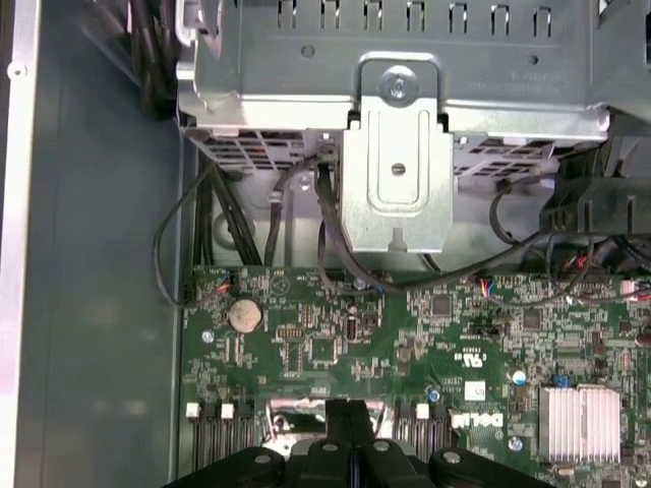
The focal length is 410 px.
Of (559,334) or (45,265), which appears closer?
(45,265)

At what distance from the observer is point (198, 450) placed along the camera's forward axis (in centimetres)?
24.7

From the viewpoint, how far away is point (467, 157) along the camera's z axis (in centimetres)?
21.7

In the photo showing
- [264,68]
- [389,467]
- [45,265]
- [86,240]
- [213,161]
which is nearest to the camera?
[389,467]

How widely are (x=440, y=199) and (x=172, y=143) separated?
156mm

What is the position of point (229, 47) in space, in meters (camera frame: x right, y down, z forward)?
(-0.036, -0.078, 0.155)

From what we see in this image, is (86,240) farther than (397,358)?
No

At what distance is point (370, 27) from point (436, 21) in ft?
0.097

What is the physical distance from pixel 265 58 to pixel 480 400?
231mm

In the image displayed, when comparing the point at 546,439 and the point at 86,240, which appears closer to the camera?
the point at 86,240

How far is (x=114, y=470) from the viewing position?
0.178 meters

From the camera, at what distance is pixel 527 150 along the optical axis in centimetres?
20.4

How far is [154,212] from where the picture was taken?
0.701 ft

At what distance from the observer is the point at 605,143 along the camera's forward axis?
18.2 cm

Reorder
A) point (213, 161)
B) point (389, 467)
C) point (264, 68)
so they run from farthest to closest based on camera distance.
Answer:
point (213, 161), point (264, 68), point (389, 467)

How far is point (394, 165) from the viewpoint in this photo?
175 mm

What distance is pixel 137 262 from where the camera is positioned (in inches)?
7.74

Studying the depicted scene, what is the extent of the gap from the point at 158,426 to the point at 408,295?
16.6 cm

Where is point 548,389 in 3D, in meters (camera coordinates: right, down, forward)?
(0.138, 0.087, 0.246)

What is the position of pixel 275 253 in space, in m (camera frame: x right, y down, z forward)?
(-0.032, 0.004, 0.270)

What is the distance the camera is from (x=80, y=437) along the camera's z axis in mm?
151

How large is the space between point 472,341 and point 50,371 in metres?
0.222

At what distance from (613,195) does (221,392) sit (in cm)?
23.7
